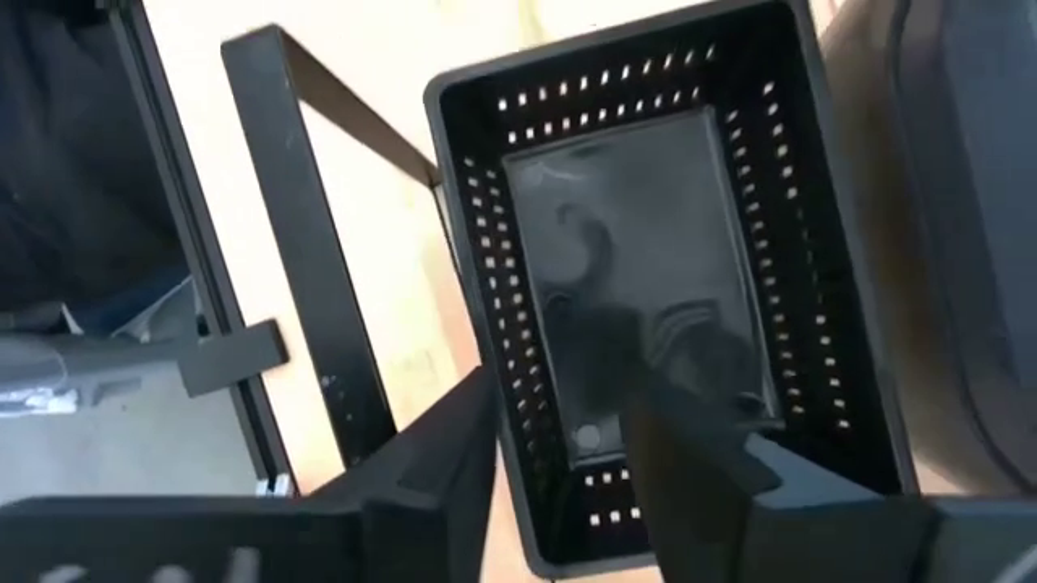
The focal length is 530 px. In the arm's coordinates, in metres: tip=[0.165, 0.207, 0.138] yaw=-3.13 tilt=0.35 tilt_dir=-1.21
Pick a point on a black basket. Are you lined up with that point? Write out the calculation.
Black basket: pixel (650, 277)
Where the gripper would land: (573, 331)
Gap right in the image ≈ 0.031 m
Gap up in the image ≈ 0.023 m
Image right, in the arm's axes = (cos(yaw), sin(yaw)) = (cos(-3.13), sin(-3.13)) = (-1.000, -0.012)
Image up, in the arm's axes = (-sin(yaw), cos(yaw)) = (0.012, -1.000)
Move = gap right · image right + gap up · image up = 0.031 · (-1.000, -0.012) + 0.023 · (0.012, -1.000) = (-0.031, -0.023) m
Target = tip + move = (0.165, 0.207) + (-0.031, -0.023) = (0.134, 0.184) m
Length of the move = √((-0.031)² + (-0.023)²) = 0.039 m
Lined up (within 0.02 m)? 0.039 ≥ 0.02, so no
